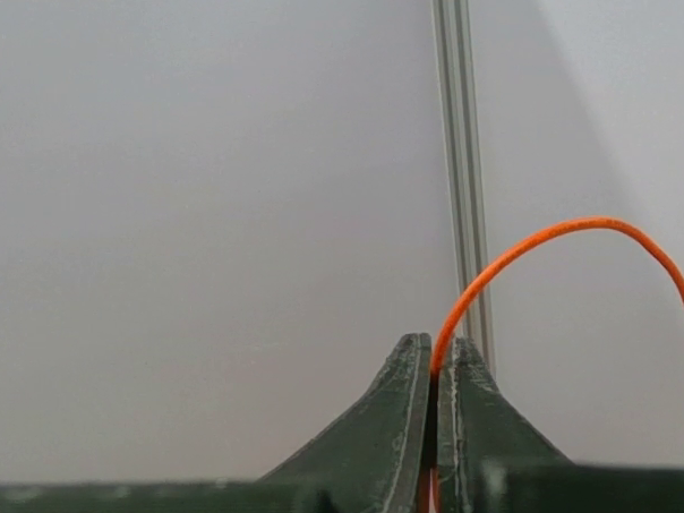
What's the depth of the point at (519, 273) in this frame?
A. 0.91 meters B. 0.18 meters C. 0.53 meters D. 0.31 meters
A. 0.91 meters
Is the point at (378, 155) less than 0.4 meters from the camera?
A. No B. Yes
A. No
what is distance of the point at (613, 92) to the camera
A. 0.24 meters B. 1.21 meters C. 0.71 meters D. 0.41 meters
C. 0.71 meters
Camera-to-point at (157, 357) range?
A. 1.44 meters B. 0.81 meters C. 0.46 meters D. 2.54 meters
B. 0.81 meters
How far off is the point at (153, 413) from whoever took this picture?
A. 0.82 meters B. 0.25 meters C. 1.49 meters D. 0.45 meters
A. 0.82 meters
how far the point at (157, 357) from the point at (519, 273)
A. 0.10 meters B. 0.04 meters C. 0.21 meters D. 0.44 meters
D. 0.44 meters
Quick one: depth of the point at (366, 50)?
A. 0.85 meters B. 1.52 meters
A. 0.85 meters
